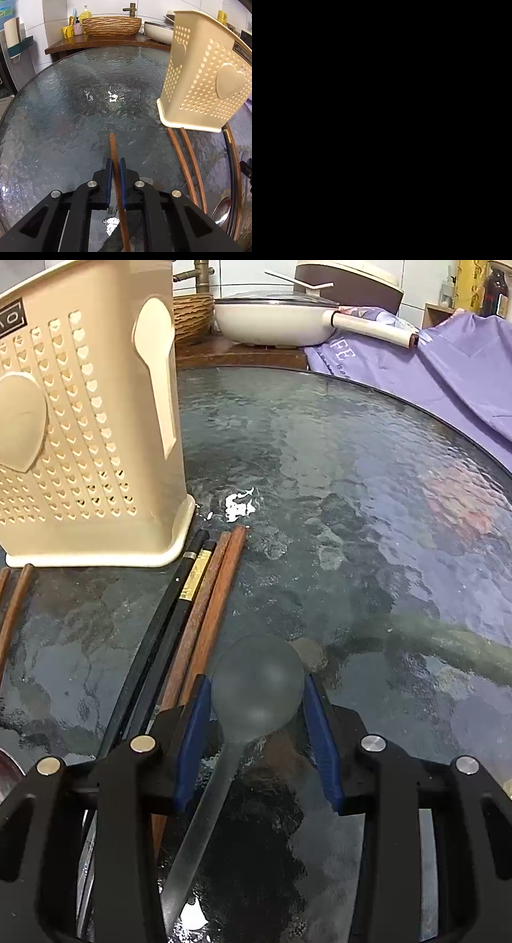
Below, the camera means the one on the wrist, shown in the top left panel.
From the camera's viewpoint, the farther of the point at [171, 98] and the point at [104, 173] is the point at [171, 98].
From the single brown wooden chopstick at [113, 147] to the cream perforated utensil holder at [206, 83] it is 134 mm.
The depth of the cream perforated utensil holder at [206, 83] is 105 mm.
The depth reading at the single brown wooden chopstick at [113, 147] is 141 mm.
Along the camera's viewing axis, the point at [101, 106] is 186 mm out.
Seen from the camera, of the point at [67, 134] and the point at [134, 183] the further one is the point at [67, 134].
